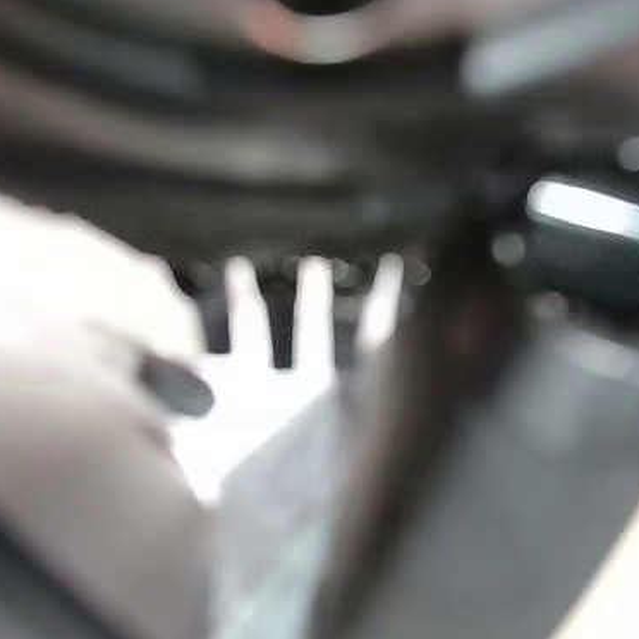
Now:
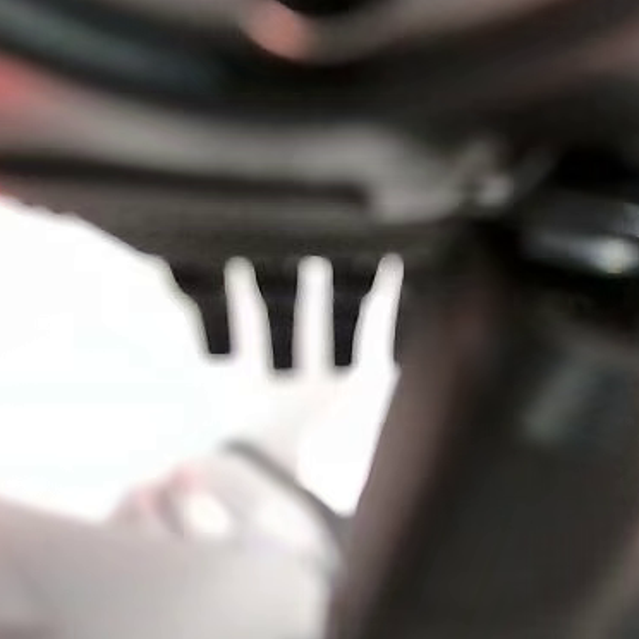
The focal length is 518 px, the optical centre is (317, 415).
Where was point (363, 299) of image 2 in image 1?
on the gripper
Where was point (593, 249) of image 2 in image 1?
moved
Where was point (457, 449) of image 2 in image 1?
on the gripper
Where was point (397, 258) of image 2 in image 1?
on the gripper
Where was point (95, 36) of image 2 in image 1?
on the gripper
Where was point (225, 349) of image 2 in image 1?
on the gripper
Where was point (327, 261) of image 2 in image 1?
on the gripper
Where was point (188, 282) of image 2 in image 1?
on the gripper
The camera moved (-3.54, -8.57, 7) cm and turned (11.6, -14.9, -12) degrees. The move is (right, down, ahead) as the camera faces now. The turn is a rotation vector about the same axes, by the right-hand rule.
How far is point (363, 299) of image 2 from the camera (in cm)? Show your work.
Same point in image 1: it moves with the camera, so can't triangulate
Depth ≈ 10.9 cm
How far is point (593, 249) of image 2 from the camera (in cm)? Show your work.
Same point in image 1: it moved, so can't triangulate
Depth ≈ 4.8 cm
